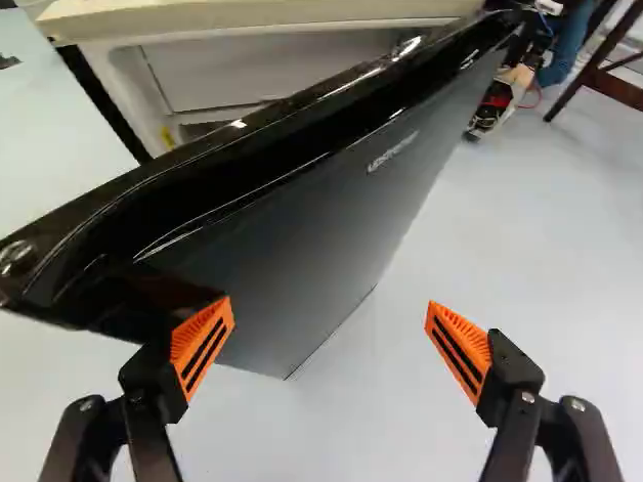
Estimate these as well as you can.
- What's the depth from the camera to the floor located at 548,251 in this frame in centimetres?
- 103 centimetres
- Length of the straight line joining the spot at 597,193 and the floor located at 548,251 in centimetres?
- 59 centimetres
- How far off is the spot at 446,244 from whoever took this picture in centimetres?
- 105 centimetres
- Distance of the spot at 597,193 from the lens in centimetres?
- 123 centimetres
